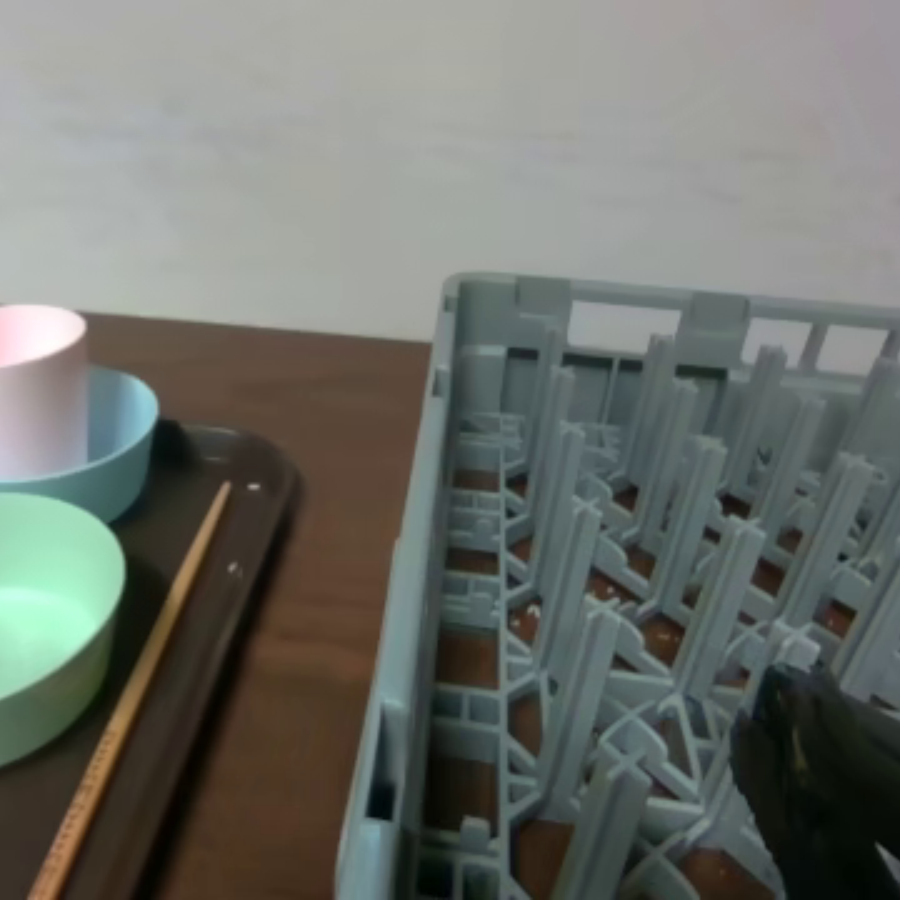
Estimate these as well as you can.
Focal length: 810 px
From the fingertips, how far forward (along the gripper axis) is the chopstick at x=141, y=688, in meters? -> 0.168 m
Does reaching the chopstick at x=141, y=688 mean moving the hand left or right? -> left
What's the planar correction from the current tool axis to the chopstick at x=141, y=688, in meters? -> left: 0.073 m and down: 0.139 m
